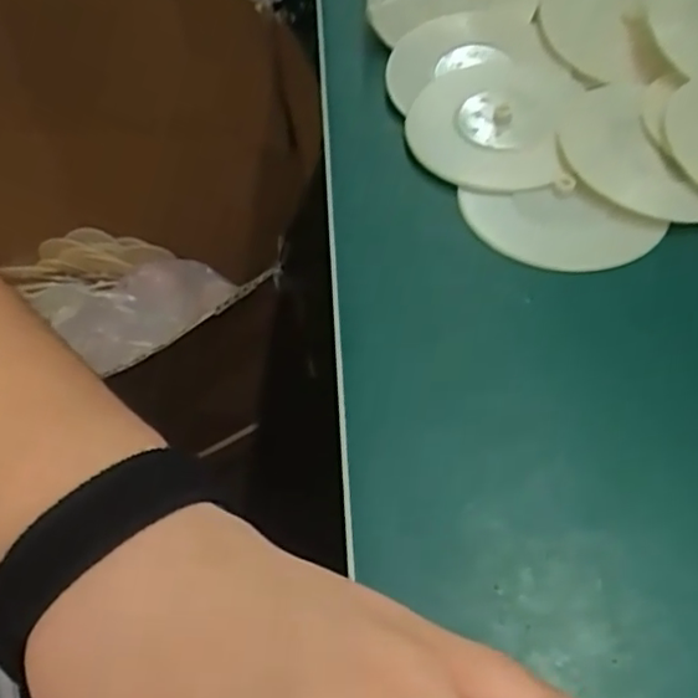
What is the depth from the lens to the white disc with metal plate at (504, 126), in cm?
33.5
